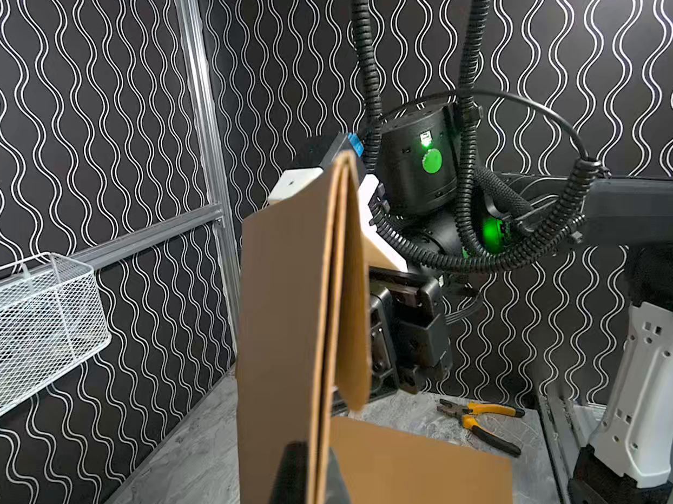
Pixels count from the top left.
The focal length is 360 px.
- Pixel <133, 302> from pixel <561, 502>, distance? (Unit: m)
= 0.807
- Judge whether pixel <133, 302> lies more than 1 m away from the camera. Answer yes or no.
= no
- At what distance from the camera does pixel <33, 258> appear? (Unit: m)
= 0.481
- Is it the case that pixel <561, 502> lies farther from the camera than pixel <203, 323>? Answer yes or no.
= no
- How far does the camera sit from pixel <483, 502>? (Unit: m)
= 0.574
